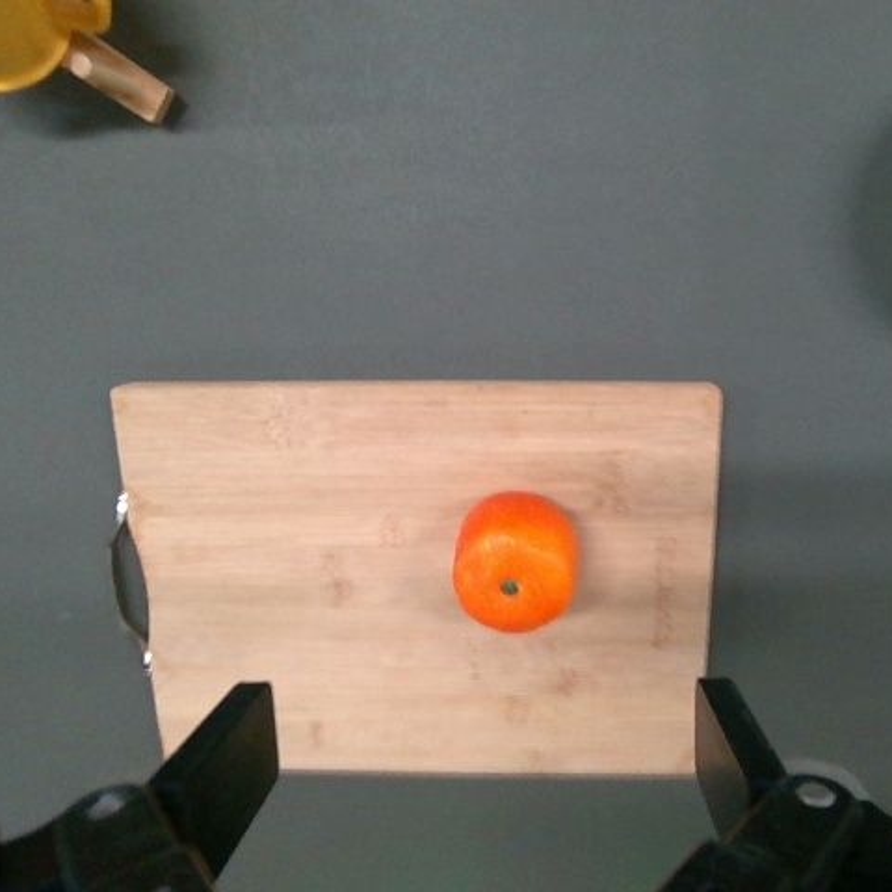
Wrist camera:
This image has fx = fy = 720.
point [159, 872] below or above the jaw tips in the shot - below
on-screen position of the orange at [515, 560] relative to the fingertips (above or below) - above
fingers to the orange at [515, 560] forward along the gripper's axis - 18.7 cm
